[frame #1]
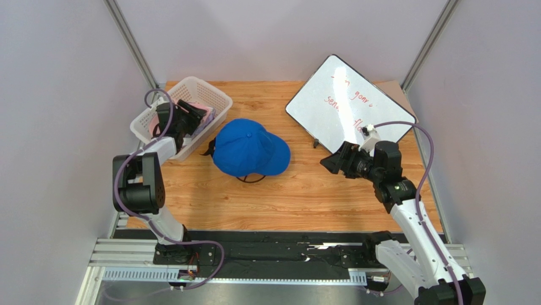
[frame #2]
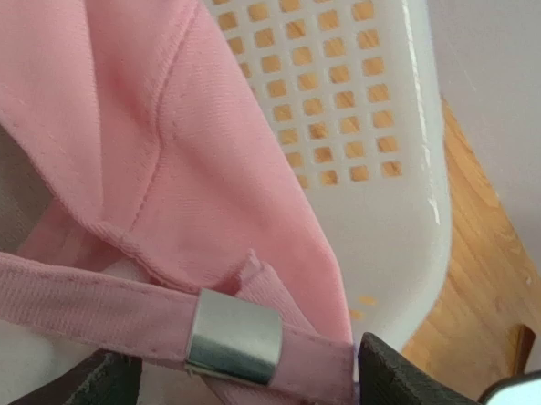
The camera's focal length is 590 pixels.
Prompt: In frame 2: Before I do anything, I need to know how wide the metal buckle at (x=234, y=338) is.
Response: 2.0 centimetres

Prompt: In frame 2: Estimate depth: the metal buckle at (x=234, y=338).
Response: 12.8 centimetres

